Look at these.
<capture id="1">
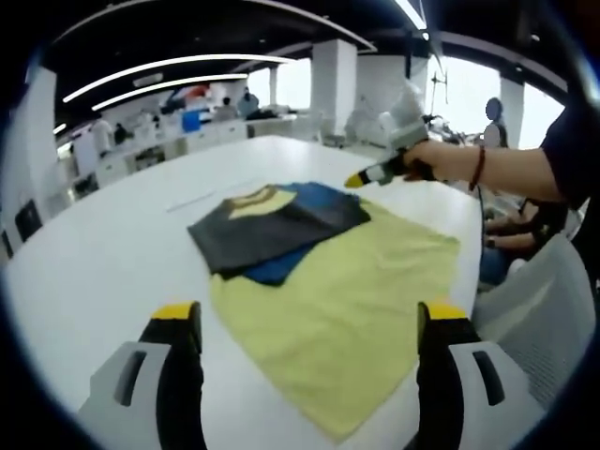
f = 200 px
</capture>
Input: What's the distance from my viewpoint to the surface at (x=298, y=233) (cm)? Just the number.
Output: 32.2
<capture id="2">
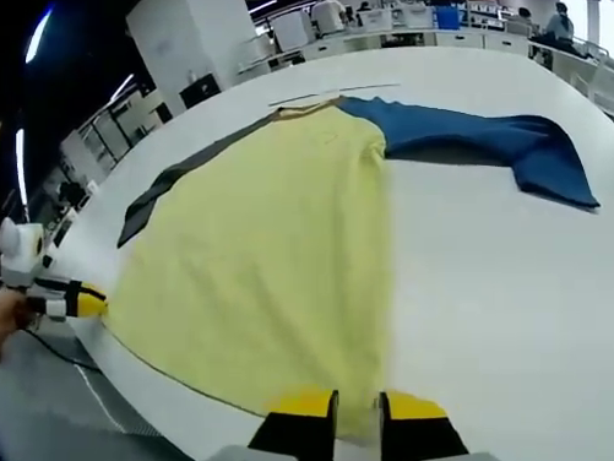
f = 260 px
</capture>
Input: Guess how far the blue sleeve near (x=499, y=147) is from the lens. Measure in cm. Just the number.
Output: 19.0
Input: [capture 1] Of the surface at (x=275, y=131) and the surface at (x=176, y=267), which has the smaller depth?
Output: surface at (x=176, y=267)
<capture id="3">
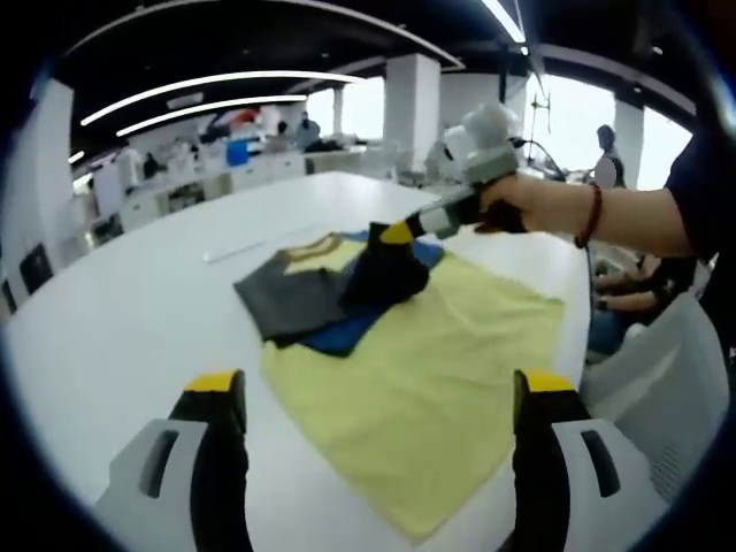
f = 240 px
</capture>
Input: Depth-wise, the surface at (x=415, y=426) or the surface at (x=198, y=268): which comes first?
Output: surface at (x=415, y=426)
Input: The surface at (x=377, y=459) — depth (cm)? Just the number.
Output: 14.7
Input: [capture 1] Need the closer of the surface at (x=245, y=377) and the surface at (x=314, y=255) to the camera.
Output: surface at (x=245, y=377)
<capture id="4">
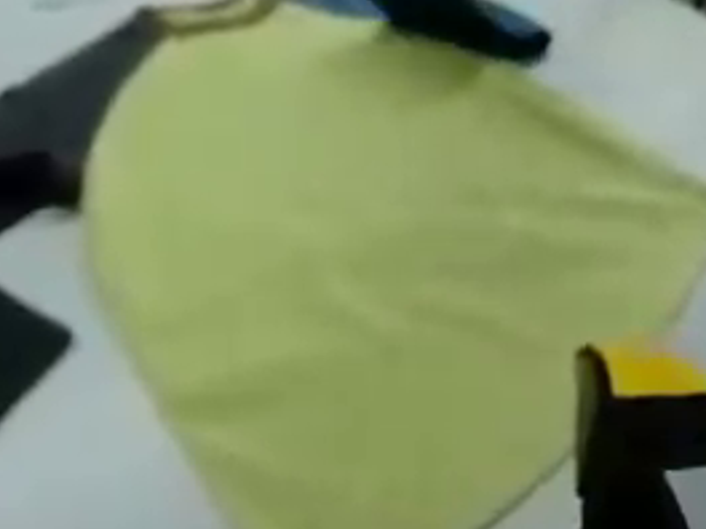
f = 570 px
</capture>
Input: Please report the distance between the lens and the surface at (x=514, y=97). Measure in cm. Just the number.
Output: 39.7
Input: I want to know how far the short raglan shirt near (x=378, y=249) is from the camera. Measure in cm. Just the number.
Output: 29.1
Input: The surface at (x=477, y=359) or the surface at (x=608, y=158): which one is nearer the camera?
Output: surface at (x=477, y=359)
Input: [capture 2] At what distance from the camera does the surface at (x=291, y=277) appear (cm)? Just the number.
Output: 18.0
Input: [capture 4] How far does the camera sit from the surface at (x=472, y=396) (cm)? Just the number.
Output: 24.5
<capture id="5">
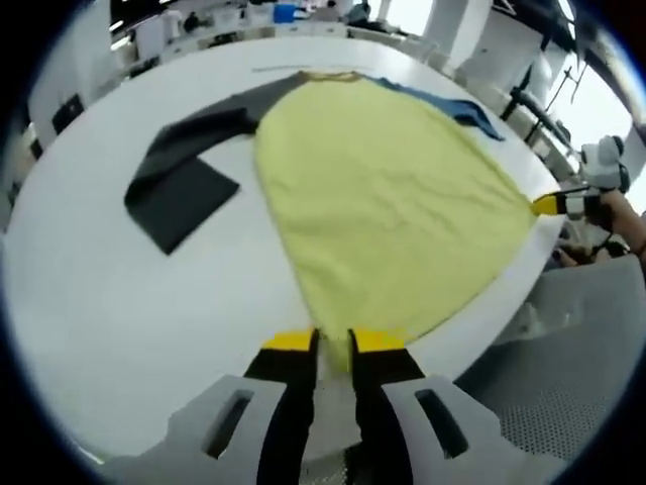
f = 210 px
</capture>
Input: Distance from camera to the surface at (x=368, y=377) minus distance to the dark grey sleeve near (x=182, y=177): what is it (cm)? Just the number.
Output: -9.9
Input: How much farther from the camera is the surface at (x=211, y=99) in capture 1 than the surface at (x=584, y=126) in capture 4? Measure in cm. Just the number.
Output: 440.6
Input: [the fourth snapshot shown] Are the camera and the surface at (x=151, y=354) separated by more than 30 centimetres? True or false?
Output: false
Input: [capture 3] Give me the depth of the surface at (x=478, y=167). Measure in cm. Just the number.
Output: 20.7
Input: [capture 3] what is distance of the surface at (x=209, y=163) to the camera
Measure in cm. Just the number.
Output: 174.4
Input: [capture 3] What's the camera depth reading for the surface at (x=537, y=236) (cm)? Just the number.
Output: 55.0
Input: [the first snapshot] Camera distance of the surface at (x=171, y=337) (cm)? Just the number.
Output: 6.1
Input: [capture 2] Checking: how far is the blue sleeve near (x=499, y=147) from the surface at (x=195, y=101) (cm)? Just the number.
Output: 295.4
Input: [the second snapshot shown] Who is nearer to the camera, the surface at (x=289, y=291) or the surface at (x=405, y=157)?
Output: surface at (x=289, y=291)
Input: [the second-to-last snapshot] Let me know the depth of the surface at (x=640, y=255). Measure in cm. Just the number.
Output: 31.1
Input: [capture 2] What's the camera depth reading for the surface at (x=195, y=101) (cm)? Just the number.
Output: 239.4
